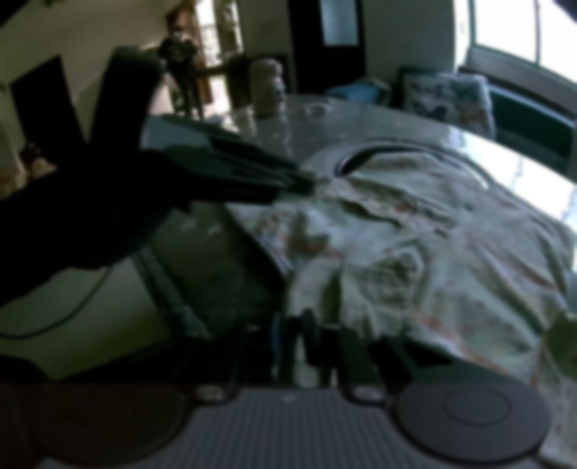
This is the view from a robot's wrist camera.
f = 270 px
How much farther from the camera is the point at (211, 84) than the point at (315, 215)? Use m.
The point at (211, 84) is 3.227 m farther back.
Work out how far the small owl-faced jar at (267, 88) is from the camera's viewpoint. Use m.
The camera is 0.582 m from the small owl-faced jar at (267, 88).
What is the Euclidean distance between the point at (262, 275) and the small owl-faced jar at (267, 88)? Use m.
I get 0.547 m.
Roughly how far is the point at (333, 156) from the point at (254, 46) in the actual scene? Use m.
I get 3.096 m.
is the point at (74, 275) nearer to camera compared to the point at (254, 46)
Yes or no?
yes
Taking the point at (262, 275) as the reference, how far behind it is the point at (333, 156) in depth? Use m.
0.178 m more distance.
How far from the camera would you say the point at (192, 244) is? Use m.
Roughly 0.286 m from the viewpoint.
